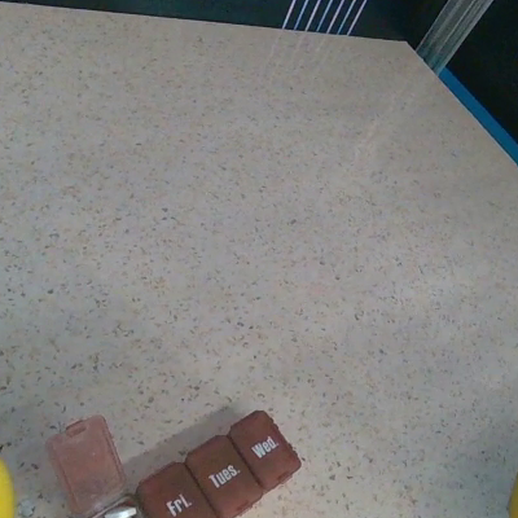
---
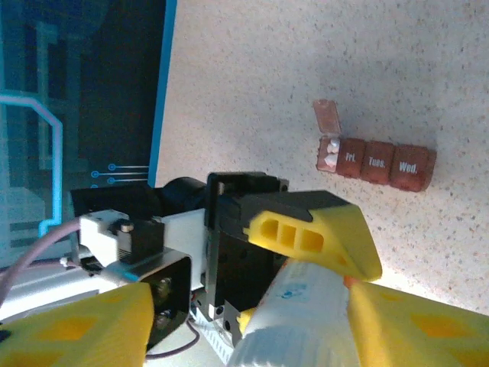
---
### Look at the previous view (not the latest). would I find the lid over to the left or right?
left

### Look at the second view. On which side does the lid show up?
right

